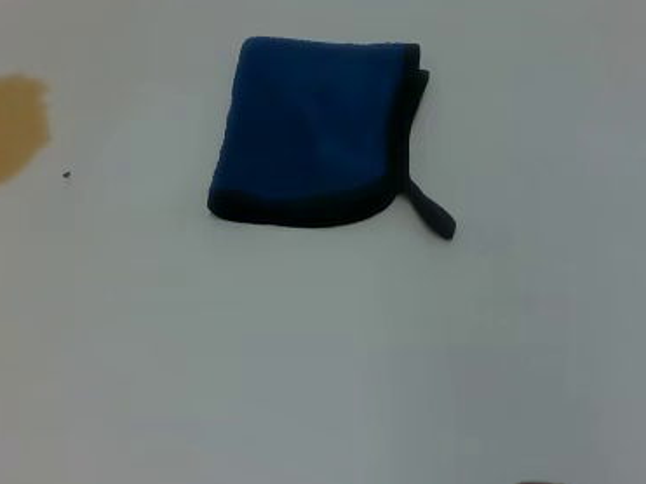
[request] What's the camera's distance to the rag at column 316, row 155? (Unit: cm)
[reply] Around 58.0cm.
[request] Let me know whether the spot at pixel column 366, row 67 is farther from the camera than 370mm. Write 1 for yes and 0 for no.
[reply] 1
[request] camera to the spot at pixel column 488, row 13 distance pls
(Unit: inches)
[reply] Around 25.4in.
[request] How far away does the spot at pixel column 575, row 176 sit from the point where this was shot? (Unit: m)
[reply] Around 0.575m.
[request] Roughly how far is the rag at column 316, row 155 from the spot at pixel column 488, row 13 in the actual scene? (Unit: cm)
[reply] Around 15.3cm.
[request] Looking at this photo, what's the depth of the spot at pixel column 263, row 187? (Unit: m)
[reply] Around 0.571m.
